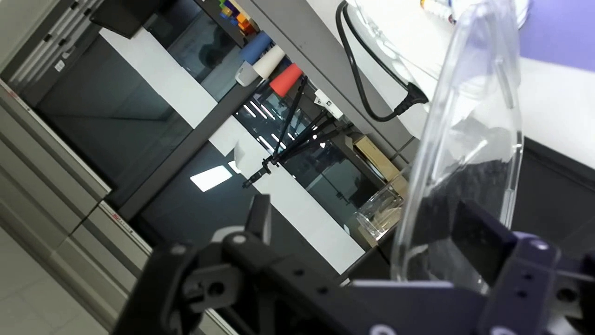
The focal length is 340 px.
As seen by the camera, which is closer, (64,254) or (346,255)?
(346,255)

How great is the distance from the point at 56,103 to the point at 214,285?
2753mm

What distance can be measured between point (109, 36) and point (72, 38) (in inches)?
13.62

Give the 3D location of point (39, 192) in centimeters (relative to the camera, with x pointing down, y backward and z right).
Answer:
(16.5, -238.0, -181.0)

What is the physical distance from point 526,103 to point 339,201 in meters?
1.827

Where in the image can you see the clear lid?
(457, 154)

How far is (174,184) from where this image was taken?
2.241 meters

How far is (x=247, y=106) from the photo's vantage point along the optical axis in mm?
2065

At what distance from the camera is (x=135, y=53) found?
209.0 cm

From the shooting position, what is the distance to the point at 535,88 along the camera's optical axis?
0.329 metres

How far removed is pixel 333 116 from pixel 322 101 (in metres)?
0.113

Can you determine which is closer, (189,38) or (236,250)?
(236,250)

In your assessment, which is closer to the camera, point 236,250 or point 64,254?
point 236,250

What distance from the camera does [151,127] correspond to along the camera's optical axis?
2.205 meters

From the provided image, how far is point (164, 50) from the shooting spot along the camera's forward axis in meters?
2.063

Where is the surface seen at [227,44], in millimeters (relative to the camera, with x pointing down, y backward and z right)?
(-758, -2076, -439)

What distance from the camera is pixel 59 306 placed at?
2.247m

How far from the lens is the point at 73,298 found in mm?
2434
